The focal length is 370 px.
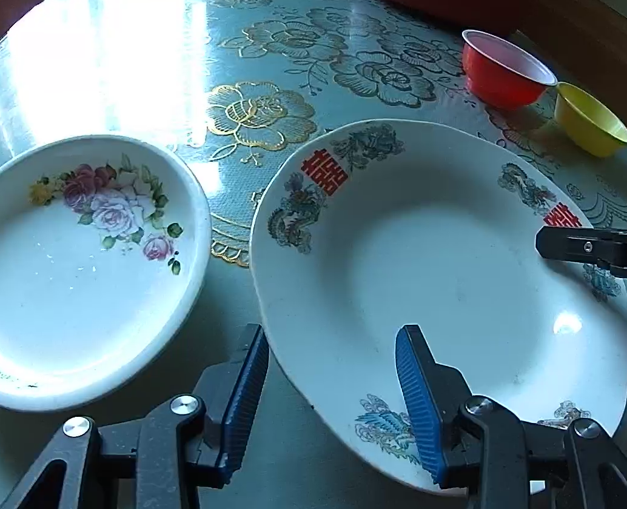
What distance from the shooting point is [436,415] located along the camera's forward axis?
76 mm

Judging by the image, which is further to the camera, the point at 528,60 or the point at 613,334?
the point at 528,60

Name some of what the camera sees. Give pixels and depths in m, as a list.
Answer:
- red bowl [507, 71]: 0.289 m
- big dragon plate [432, 274]: 0.180 m
- table [122, 56]: 0.297 m
- flower plate [68, 268]: 0.155 m

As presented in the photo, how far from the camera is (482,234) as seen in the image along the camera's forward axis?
199 millimetres

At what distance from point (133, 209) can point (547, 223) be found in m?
0.236

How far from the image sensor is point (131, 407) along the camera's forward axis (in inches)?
5.26

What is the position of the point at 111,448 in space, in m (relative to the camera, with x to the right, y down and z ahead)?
(-0.046, 0.045, 0.067)

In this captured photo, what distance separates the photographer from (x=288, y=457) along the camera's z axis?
0.134m

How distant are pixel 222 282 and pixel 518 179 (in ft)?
0.597

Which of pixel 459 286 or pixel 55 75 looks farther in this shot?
pixel 55 75

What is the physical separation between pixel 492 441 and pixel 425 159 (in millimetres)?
171

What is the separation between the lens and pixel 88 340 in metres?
0.138

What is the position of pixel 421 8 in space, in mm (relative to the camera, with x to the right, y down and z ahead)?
(171, -398, 487)

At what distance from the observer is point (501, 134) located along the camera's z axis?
0.310 metres

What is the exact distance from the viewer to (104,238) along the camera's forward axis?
16.8 cm

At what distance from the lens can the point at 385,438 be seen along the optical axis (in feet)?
0.328

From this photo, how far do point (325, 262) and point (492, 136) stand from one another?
0.792 feet

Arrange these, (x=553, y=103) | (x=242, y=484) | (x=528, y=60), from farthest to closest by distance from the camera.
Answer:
1. (x=553, y=103)
2. (x=528, y=60)
3. (x=242, y=484)
